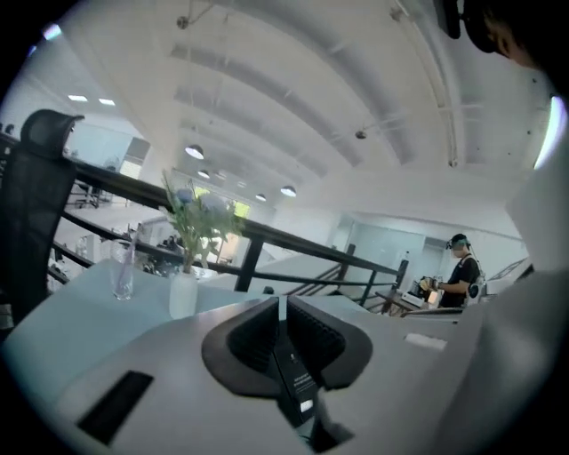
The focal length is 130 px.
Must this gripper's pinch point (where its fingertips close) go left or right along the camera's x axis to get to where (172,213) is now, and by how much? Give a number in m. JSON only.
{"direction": "left", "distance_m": 0.259}

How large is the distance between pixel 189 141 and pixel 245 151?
7.628 feet

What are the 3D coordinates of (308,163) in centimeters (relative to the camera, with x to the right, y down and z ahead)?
(85.4, -222.5, 434.9)

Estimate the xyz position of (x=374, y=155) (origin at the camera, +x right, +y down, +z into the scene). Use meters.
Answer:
(2.310, -1.871, 2.805)

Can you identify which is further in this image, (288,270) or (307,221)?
(307,221)

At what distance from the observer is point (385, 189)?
9.330 feet

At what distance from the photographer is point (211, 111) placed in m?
2.872

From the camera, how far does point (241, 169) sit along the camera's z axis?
17.984 ft

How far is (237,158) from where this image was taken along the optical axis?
507.3 centimetres

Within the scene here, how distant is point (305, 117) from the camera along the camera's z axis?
2614 millimetres

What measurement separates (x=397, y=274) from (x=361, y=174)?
291.1 cm

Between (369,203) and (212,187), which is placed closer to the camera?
(369,203)

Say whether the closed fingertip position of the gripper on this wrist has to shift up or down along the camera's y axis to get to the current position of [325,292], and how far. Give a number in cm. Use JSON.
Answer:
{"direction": "down", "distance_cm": 170.2}

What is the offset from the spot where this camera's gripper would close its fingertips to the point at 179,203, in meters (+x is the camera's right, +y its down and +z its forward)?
(-0.232, -0.105, 0.132)

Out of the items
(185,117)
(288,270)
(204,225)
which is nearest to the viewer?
(204,225)

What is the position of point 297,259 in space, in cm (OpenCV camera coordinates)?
(26.5, 64.4, 265.5)

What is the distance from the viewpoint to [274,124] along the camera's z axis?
10.396ft

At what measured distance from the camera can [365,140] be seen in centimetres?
254.8

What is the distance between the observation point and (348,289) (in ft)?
12.500

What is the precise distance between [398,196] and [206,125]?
231.16 inches

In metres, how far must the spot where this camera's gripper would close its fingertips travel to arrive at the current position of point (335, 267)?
3.440

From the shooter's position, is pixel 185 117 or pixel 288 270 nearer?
pixel 288 270

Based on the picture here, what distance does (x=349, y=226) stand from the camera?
5017 millimetres

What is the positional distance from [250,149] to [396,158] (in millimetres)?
4486

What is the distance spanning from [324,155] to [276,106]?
199.0 cm

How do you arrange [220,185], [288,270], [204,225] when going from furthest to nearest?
[220,185] → [288,270] → [204,225]

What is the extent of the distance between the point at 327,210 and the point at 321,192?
0.697 meters
